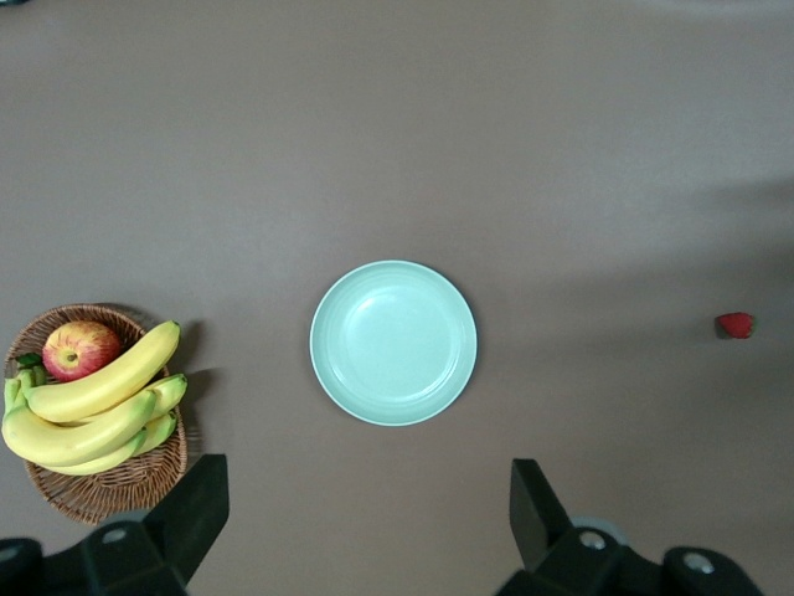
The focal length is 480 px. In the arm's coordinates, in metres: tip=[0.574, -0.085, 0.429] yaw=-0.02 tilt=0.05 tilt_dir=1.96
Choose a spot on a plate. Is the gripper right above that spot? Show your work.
Plate: pixel (392, 340)
Spot straight below the gripper: (400, 339)
Error right in the image ≈ -0.009 m
Error up in the image ≈ -0.001 m
Image right, in the arm's axes = (cos(yaw), sin(yaw)) = (cos(-0.02), sin(-0.02)) = (1.000, -0.020)
Image up, in the arm's axes = (-sin(yaw), cos(yaw)) = (0.020, 1.000)
Move = error right · image right + error up · image up = -0.009 · (1.000, -0.020) + (-0.001) · (0.020, 1.000) = (-0.009, -0.001) m
New position = tip + move = (0.574, -0.085) + (-0.009, -0.001) = (0.565, -0.086) m
Length of the move = √((-0.009)² + (-0.001)²) = 0.009 m
Lined up (within 0.02 m)? 0.009 < 0.02, so yes
